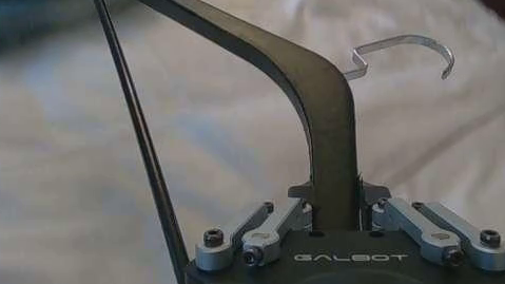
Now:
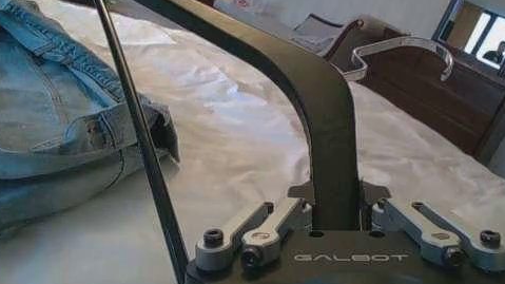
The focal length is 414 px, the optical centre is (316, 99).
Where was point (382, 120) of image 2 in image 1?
out of view
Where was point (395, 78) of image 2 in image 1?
out of view
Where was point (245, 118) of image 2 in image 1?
out of view
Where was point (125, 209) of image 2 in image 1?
[123, 32]
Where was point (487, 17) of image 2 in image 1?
out of view
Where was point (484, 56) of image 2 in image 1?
out of view
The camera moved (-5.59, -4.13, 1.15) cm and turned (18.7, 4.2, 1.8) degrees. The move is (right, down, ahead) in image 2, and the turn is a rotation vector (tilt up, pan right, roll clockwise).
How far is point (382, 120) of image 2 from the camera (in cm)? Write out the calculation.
Match in image 1: out of view, so can't triangulate
Depth by eye ≈ 147.8 cm
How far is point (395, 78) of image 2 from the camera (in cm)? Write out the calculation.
Match in image 1: out of view, so can't triangulate
Depth by eye ≈ 336.6 cm
